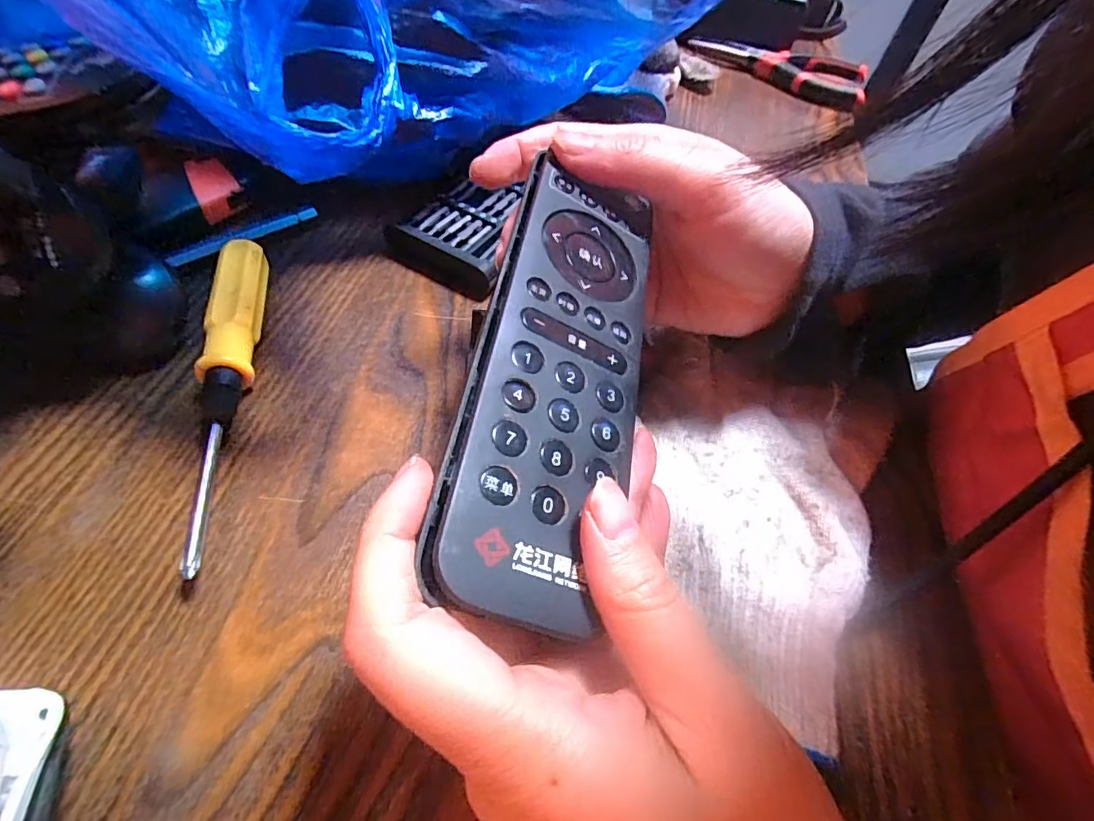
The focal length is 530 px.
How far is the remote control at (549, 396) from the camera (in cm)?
15.1
